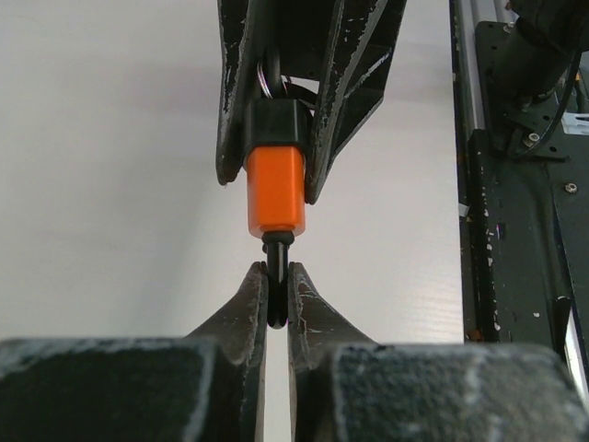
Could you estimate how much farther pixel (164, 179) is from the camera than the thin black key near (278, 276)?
23.5 cm

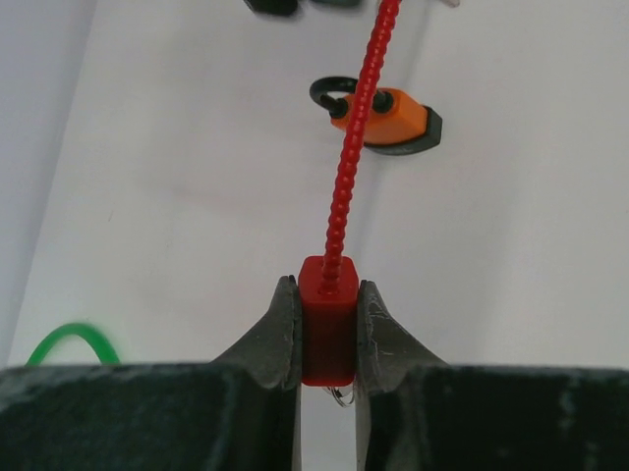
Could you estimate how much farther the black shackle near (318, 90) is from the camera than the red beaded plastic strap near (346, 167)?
7.1 cm

